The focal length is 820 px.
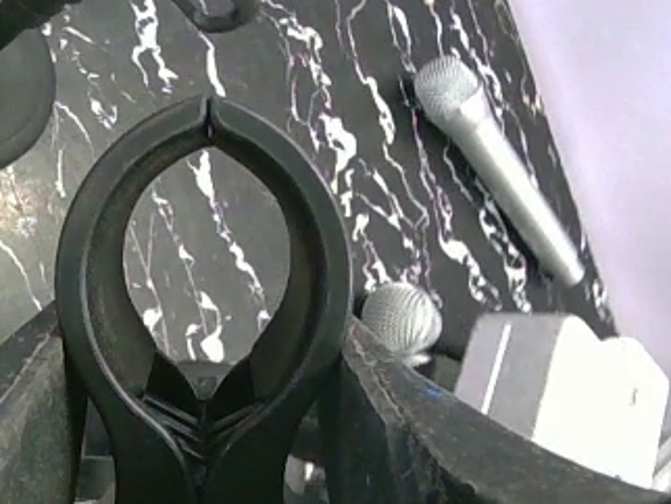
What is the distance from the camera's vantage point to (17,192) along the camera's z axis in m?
0.435

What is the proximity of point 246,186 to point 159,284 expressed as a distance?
0.096 metres

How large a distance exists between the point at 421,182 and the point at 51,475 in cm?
56.8

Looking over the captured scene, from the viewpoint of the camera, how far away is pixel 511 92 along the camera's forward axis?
75.3cm

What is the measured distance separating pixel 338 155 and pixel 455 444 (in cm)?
52.5

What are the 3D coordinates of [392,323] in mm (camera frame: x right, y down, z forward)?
(37, 48, 566)

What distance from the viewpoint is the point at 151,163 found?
11.6cm

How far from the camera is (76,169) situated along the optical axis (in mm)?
462

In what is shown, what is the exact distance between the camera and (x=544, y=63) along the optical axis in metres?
0.791

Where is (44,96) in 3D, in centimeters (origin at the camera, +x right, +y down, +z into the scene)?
(-16.2, -8.7, 43.7)

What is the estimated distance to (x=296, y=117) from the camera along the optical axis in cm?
58.0

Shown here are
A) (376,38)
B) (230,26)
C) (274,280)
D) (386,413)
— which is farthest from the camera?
(376,38)

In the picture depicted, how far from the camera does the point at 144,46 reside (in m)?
0.502

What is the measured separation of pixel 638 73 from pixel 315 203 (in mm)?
699

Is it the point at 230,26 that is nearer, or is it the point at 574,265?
the point at 230,26

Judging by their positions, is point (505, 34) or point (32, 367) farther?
point (505, 34)

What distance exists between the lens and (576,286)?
783mm

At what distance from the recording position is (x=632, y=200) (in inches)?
31.11

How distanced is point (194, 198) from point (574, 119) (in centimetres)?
43.0

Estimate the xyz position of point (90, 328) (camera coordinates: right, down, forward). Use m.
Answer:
(-0.035, 0.011, 0.114)

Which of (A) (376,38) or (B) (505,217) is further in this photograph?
(B) (505,217)

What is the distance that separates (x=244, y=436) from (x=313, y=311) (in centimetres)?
2.1

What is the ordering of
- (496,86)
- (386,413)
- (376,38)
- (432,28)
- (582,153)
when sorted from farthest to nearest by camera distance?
(582,153) → (496,86) → (432,28) → (376,38) → (386,413)
